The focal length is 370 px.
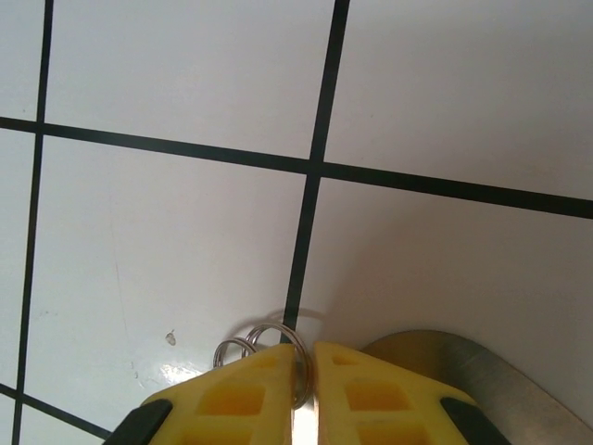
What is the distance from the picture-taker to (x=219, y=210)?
10.6 cm

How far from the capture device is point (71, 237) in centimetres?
12.4

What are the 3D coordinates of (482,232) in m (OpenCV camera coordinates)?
(0.044, 0.001, 0.085)

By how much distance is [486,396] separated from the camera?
3.41 inches

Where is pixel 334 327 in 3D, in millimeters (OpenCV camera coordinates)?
(10, 27, 98)

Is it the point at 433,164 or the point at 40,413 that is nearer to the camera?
the point at 433,164

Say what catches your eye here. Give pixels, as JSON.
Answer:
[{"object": "keyring", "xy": [279, 332]}]

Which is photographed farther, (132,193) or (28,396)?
(28,396)

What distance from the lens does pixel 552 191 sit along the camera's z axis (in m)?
0.080

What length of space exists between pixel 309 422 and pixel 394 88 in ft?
0.299

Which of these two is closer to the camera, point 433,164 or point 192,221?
point 433,164

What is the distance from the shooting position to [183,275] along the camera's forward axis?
0.365 ft

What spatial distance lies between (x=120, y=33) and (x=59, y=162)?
0.048 metres

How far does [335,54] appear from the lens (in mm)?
93

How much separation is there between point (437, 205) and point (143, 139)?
0.088m

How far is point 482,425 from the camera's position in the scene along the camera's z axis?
0.056 m

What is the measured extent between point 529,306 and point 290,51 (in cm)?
8.6

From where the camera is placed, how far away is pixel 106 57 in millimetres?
115
